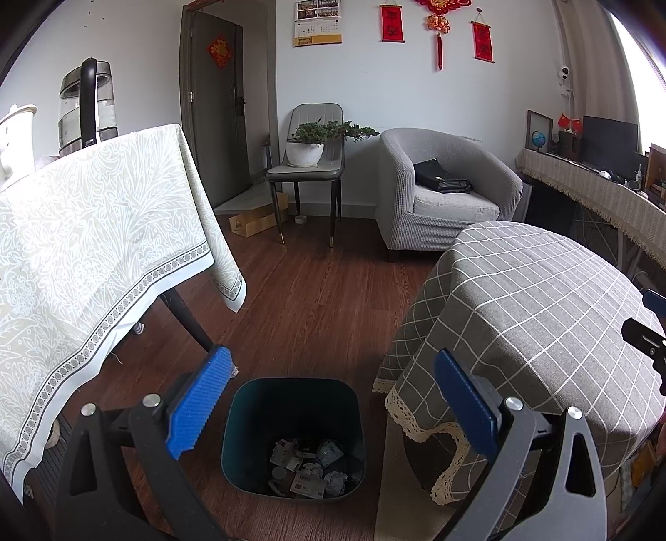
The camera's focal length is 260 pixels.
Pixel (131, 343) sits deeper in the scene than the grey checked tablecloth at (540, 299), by 0.580 m.
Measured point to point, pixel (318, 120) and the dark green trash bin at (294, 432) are 1.574 m apart.
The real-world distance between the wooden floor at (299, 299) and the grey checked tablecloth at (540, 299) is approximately 0.924 m.
